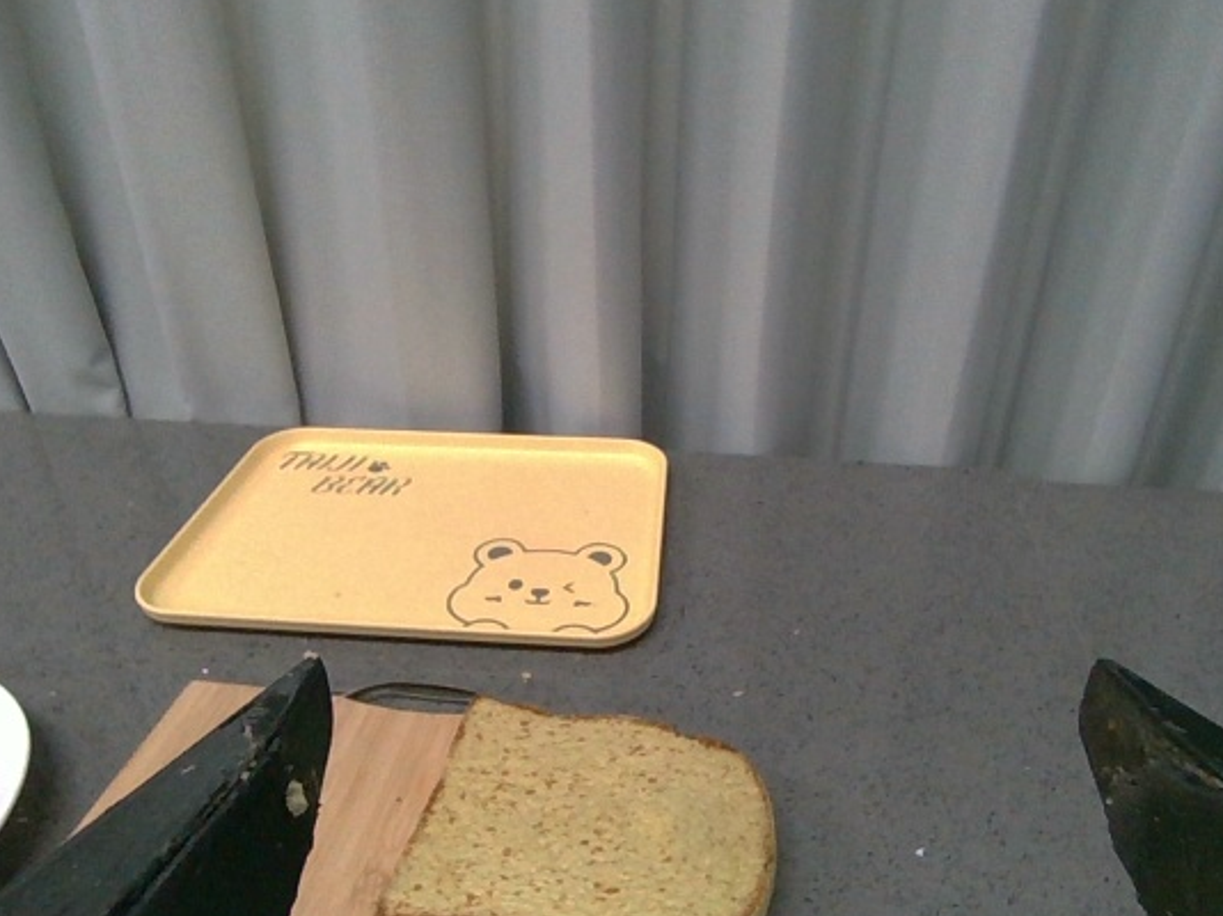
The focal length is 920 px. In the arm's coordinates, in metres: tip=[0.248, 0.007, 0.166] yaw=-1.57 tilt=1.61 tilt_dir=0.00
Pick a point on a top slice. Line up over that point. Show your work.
Top slice: pixel (582, 834)
Going straight down, the gripper lands: below the image
Error right in the image ≈ -0.027 m
Error up in the image ≈ 0.180 m
Image right, in the arm's axes = (cos(yaw), sin(yaw)) = (cos(-1.57), sin(-1.57)) = (0.001, -1.000)
Image up, in the arm's axes = (-sin(yaw), cos(yaw)) = (1.000, 0.001)
Move = error right × image right + error up × image up = -0.027 × (0.001, -1.000) + 0.180 × (1.000, 0.001) = (0.180, 0.027) m
Target = tip + move = (0.248, 0.007) + (0.180, 0.027) = (0.428, 0.034) m
Length of the move = √(0.180² + 0.027²) = 0.182 m
Lined up before moving (within 0.02 m)? 0.182 ≥ 0.02, so no
